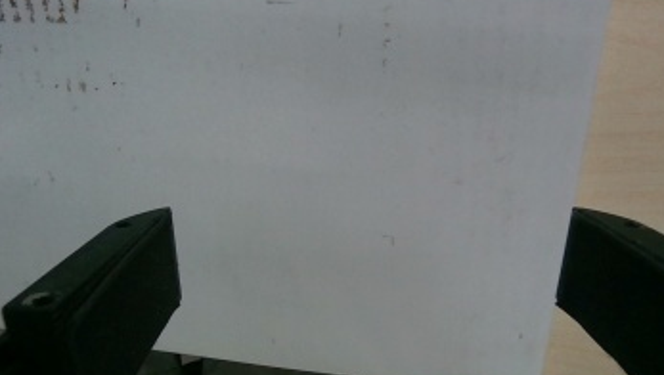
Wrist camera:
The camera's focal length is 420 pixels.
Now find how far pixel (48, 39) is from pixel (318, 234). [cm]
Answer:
21.4 cm
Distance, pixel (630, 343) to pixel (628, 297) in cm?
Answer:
0.9 cm
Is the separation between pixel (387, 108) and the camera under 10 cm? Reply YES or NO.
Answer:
NO
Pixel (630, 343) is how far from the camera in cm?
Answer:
7.8 cm
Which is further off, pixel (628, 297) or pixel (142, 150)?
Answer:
pixel (142, 150)
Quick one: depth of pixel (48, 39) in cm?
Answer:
26.7 cm
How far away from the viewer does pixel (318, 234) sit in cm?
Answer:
26.3 cm
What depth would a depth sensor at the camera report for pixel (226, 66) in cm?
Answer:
25.3 cm
